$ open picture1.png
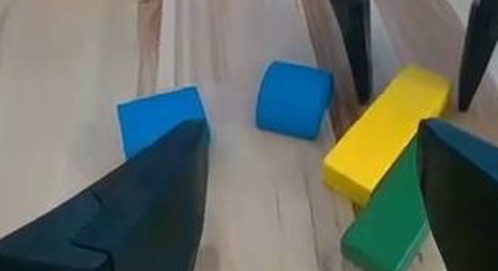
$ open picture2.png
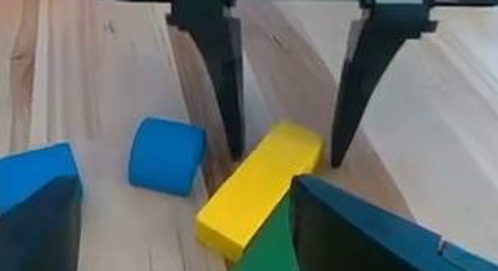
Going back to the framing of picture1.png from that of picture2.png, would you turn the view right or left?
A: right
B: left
B
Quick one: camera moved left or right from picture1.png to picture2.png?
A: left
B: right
B
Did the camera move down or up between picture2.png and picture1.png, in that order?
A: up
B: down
B
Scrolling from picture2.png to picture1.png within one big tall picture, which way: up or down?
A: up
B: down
B
